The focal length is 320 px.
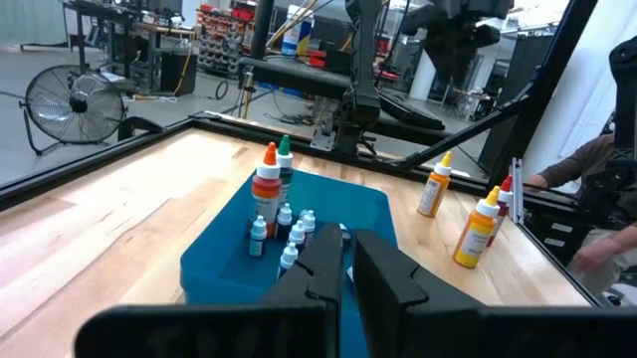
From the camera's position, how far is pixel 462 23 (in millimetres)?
470

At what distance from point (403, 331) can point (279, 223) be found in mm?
360

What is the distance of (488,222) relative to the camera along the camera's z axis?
17.08 inches

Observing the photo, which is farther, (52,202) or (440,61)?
(440,61)

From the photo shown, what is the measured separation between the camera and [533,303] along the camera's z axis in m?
0.404

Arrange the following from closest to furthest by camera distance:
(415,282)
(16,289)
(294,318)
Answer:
(294,318), (415,282), (16,289)

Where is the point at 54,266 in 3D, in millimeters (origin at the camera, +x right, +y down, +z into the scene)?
(-250, 78, 298)

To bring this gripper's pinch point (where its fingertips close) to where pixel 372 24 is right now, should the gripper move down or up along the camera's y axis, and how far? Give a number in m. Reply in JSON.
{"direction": "up", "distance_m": 0.345}

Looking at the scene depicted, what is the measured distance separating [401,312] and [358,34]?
688mm

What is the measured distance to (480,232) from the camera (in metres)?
0.441

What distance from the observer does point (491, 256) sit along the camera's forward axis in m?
0.499

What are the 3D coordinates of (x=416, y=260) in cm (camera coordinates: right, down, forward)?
(13.1, 10.6, 44.2)

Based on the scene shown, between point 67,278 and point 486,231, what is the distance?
0.480 m

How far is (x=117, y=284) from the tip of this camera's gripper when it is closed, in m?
0.281

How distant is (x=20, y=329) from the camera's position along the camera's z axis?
0.801 ft

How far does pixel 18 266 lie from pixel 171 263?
0.420 feet

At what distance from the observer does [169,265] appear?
328mm

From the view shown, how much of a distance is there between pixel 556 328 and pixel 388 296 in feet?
0.111

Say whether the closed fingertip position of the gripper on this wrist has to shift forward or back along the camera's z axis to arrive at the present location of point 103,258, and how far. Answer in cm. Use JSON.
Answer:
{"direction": "forward", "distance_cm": 20.8}

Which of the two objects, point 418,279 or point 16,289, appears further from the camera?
point 16,289

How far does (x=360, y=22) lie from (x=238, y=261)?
0.541 metres

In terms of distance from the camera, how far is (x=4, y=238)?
0.313 meters

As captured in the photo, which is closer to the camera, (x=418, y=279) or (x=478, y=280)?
(x=418, y=279)

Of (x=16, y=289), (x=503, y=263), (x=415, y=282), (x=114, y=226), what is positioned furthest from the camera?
(x=503, y=263)

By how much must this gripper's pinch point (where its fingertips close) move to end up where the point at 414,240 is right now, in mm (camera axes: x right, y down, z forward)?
(133, 69, 386)

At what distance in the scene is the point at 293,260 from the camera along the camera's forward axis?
335mm

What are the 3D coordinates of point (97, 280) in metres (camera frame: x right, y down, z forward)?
(-0.206, 0.090, 0.293)
